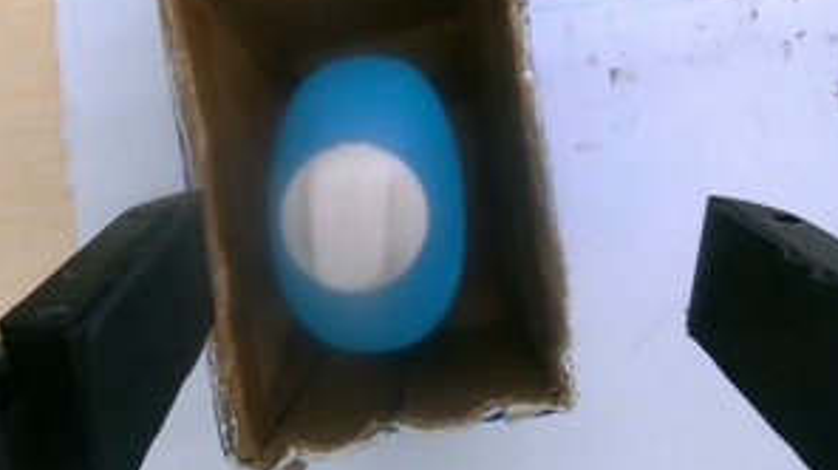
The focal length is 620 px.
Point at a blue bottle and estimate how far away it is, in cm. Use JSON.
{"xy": [366, 219], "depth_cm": 12.7}
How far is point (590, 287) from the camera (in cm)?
32.2
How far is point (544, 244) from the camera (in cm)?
16.4
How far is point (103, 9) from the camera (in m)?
0.350
